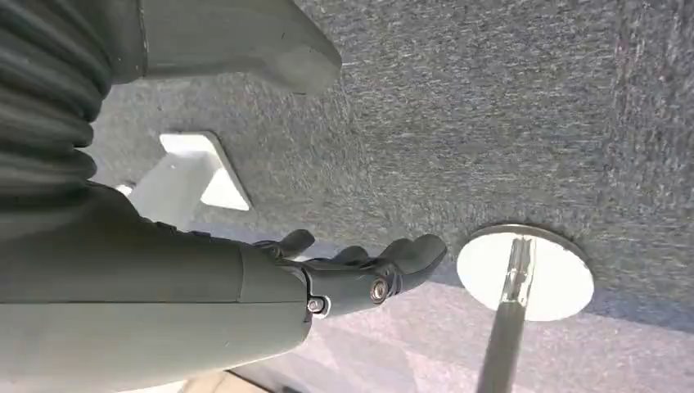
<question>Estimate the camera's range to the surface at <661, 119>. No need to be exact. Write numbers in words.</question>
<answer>One hundred sixty-three millimetres.</answer>
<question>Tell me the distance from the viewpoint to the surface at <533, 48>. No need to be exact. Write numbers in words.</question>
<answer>One hundred seventy-one millimetres.</answer>
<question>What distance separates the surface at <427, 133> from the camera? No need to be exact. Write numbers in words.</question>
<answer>Two hundred twenty-three millimetres.</answer>
